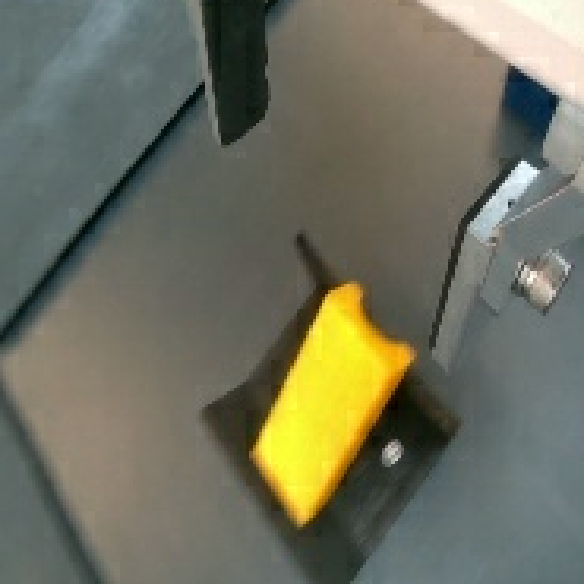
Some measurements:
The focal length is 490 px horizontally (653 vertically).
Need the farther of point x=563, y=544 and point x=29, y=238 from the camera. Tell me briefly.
point x=29, y=238
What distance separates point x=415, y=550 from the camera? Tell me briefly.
I'd estimate 302 millimeters.
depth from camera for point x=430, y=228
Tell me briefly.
Estimated at 346 millimeters.
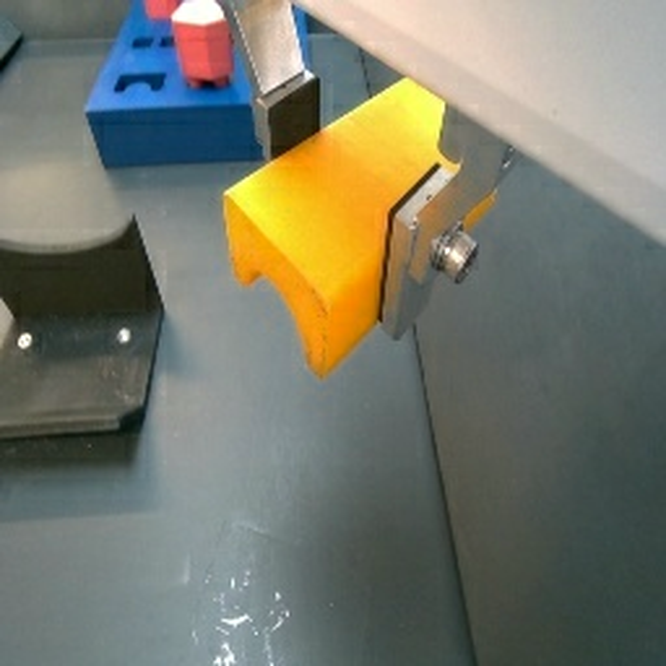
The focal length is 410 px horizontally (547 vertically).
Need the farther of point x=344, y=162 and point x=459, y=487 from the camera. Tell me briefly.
point x=459, y=487
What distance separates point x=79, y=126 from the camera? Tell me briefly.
I'd estimate 481 millimeters.
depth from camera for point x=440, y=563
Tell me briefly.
Estimated at 245 millimeters.
